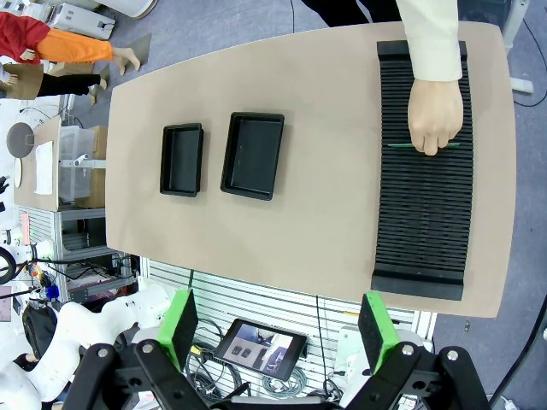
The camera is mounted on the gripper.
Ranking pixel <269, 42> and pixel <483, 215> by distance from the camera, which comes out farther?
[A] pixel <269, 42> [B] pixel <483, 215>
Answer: [A] pixel <269, 42>
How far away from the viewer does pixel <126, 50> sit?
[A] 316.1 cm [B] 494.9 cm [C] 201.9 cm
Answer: [C] 201.9 cm
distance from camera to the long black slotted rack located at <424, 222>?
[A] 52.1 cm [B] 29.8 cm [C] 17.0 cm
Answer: [A] 52.1 cm
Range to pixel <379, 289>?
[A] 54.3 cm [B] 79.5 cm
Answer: [A] 54.3 cm
